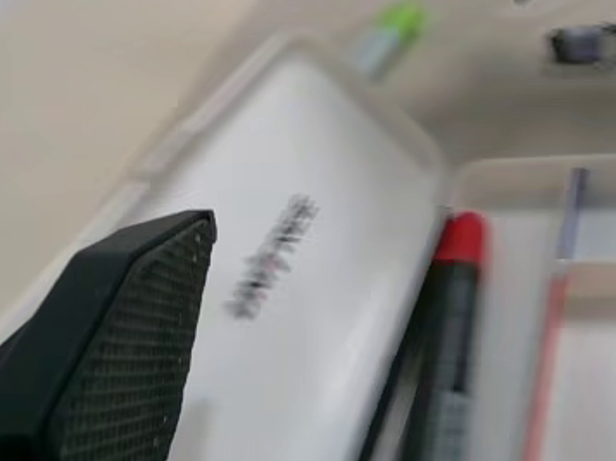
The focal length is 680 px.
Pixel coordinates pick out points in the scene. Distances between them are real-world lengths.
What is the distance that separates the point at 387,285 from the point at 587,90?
0.517ft

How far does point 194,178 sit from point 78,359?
151 mm

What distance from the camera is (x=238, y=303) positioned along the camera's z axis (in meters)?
0.207

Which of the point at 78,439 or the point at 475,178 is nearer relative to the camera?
the point at 78,439

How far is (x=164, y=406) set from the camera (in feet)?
0.275

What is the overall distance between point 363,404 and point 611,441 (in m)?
0.076

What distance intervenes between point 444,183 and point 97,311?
24.0 centimetres

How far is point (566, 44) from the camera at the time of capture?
35.8cm

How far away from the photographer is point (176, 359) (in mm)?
88

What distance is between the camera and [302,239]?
0.762 ft

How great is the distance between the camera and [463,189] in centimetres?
28.5

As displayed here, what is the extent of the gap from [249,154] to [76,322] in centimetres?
16.5

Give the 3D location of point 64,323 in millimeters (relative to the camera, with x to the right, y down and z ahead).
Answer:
(-24, 9, 70)

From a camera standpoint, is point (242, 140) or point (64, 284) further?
point (242, 140)

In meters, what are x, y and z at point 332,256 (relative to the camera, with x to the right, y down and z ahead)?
(0.009, 0.009, 0.239)

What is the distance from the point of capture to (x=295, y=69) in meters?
0.262

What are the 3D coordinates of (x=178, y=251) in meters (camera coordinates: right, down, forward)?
(-0.017, 0.003, 0.092)

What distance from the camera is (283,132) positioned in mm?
246

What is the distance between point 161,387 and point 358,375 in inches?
5.88

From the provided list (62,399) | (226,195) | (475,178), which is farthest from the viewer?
(475,178)

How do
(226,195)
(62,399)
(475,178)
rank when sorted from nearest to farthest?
(62,399) → (226,195) → (475,178)

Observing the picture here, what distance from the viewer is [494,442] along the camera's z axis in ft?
0.661

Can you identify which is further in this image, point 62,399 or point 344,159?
point 344,159
